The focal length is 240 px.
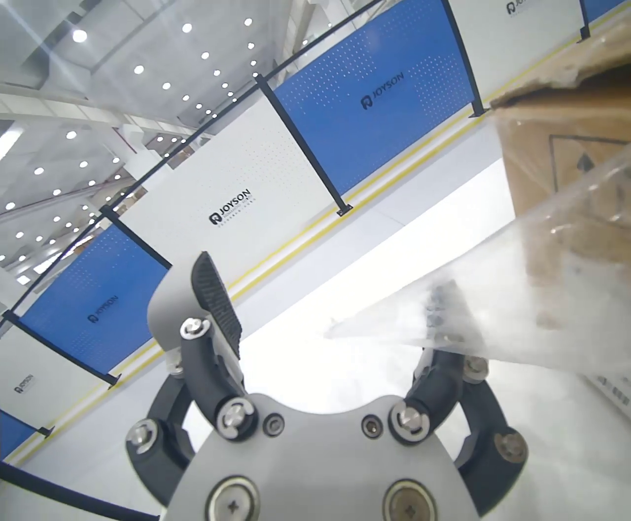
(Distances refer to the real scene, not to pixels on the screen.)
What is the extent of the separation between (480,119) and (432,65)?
62.0 cm

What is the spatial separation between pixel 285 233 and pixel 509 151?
2.070 meters

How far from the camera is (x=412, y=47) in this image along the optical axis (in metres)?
1.691

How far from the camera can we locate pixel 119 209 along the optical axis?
1.754m

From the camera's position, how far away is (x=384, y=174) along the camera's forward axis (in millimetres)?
2069

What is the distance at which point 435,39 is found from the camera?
169.6 cm

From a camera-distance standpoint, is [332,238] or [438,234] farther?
[332,238]

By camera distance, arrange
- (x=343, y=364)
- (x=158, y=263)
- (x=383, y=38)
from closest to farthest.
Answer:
1. (x=343, y=364)
2. (x=383, y=38)
3. (x=158, y=263)

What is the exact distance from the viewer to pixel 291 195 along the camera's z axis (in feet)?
6.480

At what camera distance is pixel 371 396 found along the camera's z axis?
203mm

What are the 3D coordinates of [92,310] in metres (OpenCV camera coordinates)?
(-1.980, 0.426, 1.938)

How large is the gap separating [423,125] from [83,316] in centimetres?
336.7

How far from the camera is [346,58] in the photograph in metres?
1.636

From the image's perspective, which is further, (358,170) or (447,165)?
(358,170)

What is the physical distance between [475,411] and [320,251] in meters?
1.739

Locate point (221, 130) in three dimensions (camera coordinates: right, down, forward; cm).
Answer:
(-72.1, -95.3, 167.9)

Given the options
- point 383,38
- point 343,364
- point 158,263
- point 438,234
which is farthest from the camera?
point 158,263

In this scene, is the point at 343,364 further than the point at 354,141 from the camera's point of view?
No

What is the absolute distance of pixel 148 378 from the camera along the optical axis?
1877 millimetres

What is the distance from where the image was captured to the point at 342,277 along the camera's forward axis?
344mm

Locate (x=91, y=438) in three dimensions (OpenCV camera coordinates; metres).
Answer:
(-1.792, 1.388, 1.670)

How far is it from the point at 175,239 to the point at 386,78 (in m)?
2.089

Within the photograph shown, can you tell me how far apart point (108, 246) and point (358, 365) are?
2.334m
